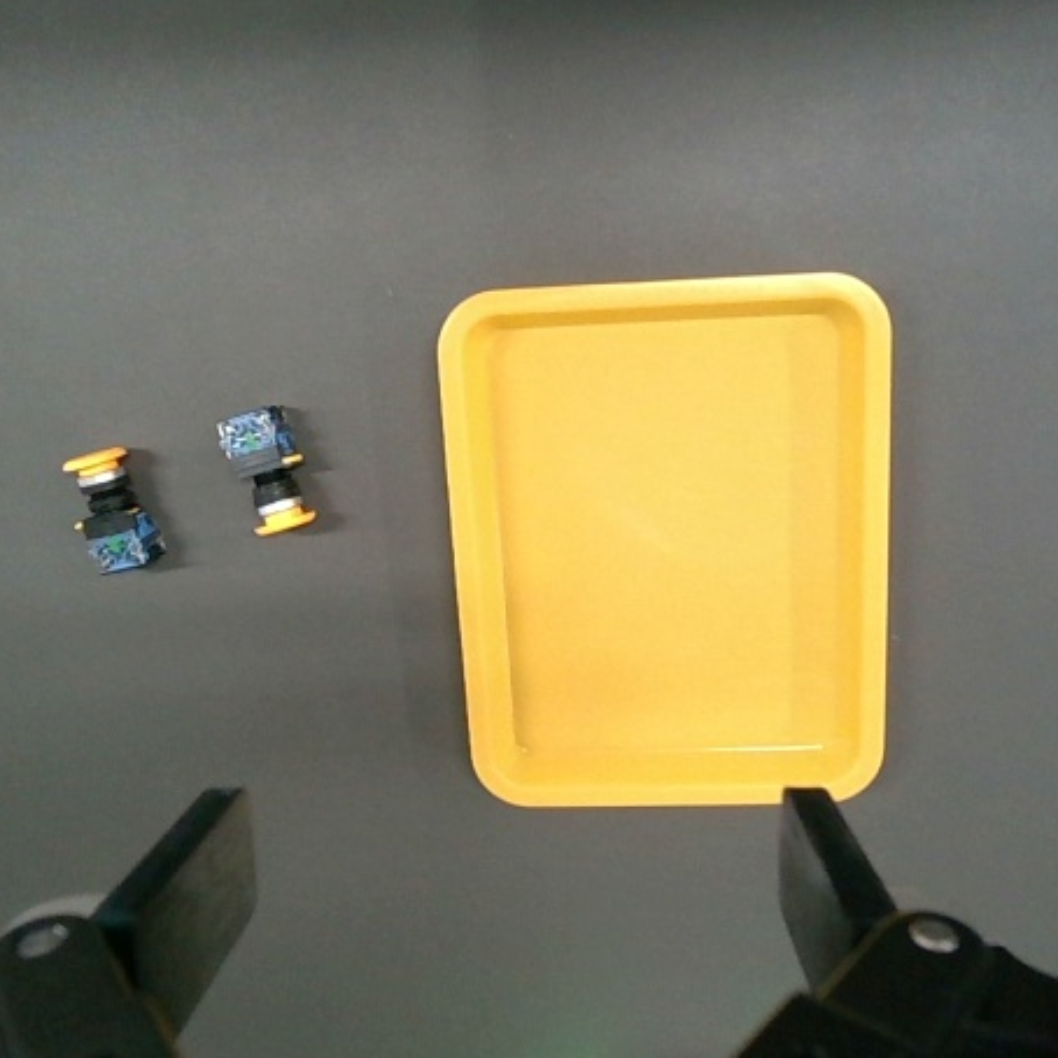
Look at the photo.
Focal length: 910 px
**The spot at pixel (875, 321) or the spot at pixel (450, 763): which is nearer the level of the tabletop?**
It's the spot at pixel (450, 763).

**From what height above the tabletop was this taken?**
The camera is at 0.568 m.

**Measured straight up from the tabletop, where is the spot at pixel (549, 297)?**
Its height is 0.029 m.

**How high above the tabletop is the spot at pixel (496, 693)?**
It's 0.016 m up.

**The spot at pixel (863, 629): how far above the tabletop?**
It's 0.024 m up.

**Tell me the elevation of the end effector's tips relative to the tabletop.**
I'd estimate 0.421 m.

